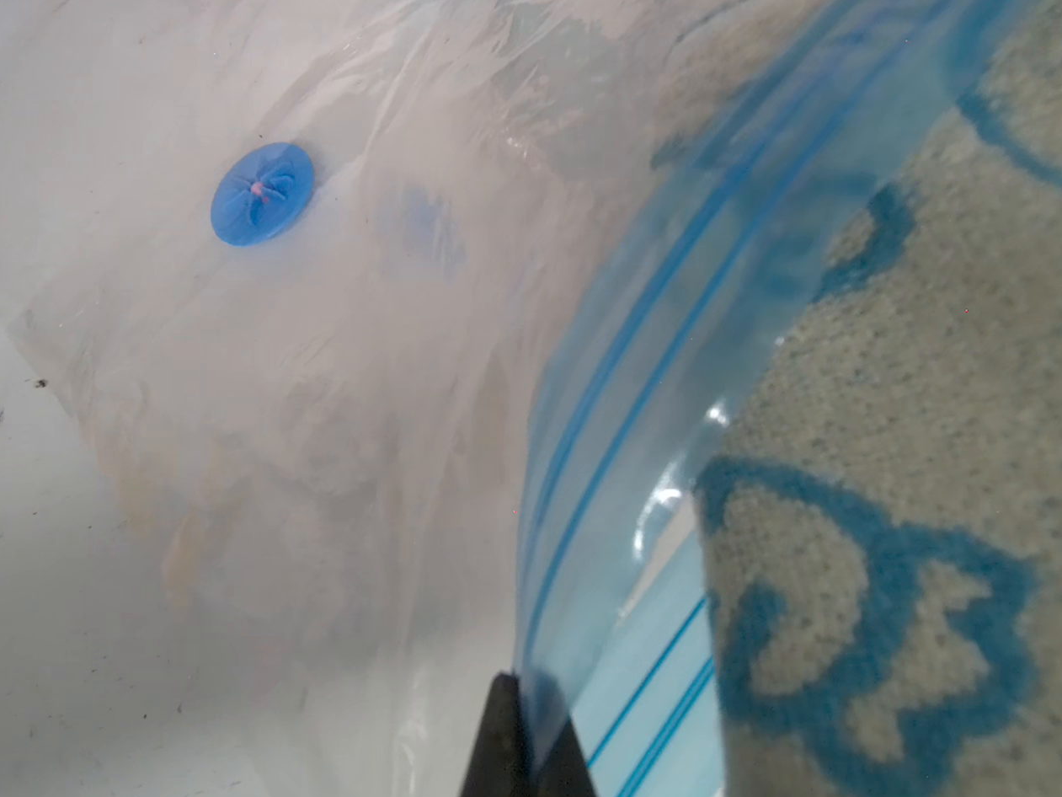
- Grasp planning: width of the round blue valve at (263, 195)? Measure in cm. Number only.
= 5.6
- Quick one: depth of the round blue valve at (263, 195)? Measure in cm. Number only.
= 27.6
